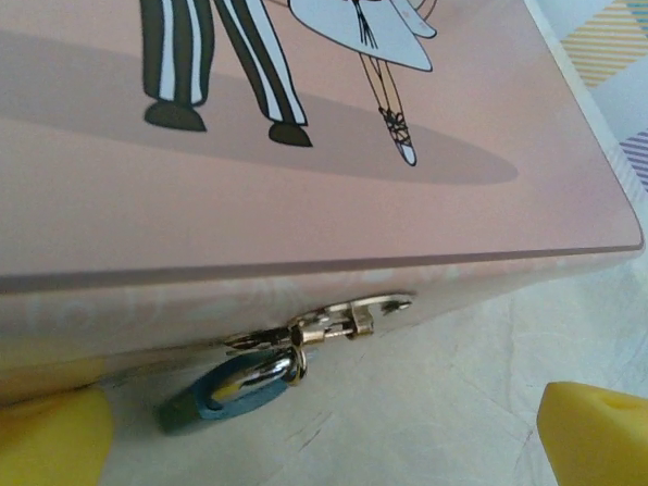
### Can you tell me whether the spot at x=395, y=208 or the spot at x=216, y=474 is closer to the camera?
The spot at x=395, y=208.

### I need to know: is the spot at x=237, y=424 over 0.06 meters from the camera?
Yes.

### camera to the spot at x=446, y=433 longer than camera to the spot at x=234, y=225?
Yes.

